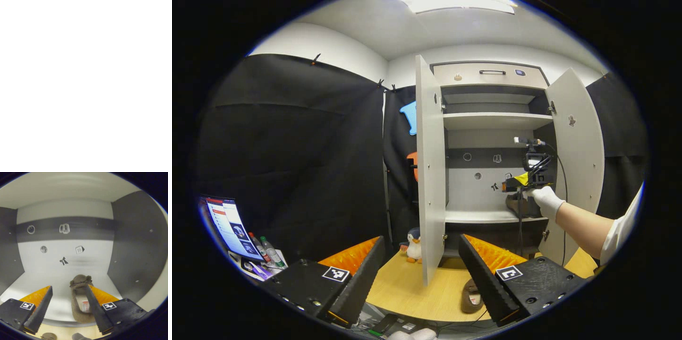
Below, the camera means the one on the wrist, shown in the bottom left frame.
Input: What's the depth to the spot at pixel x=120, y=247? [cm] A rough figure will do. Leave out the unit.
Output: 29
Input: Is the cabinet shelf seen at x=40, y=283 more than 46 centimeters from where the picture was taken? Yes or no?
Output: No
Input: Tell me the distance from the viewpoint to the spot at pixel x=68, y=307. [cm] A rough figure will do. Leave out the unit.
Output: 19
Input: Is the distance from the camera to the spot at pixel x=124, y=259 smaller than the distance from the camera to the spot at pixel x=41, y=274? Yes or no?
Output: Yes
